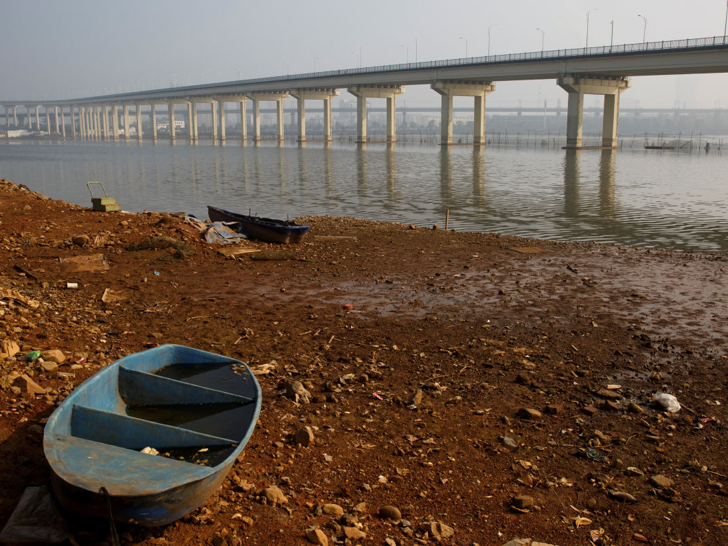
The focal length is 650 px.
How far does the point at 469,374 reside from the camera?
9.77m

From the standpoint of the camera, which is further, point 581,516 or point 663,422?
point 663,422

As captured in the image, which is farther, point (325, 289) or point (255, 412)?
point (325, 289)

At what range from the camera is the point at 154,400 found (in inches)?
297

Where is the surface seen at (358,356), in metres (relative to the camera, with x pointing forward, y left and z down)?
(10.41, 0.08, 1.34)

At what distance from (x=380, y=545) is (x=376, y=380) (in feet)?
13.0

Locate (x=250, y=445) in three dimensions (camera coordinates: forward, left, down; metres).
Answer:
(7.22, 1.26, 1.92)

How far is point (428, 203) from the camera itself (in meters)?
36.3

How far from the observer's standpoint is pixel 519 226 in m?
28.0

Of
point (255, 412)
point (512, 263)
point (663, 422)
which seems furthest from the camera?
point (512, 263)

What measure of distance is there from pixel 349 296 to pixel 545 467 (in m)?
7.79

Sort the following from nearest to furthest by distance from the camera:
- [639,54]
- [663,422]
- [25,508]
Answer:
[25,508], [663,422], [639,54]

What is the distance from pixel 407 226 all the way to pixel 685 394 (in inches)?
647

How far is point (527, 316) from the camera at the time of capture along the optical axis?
12945mm

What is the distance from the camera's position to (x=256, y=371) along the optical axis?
945 cm

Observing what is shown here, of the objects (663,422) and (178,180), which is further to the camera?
(178,180)

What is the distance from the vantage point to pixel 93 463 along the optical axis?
5.54m

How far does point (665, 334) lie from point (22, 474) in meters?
10.4

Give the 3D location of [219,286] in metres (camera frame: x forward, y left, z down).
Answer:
(14.84, 3.29, 0.30)

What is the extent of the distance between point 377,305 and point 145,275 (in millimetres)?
5735

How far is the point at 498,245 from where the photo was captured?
69.6 ft

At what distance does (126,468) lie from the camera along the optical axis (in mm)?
5527

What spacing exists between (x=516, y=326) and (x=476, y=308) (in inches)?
52.0
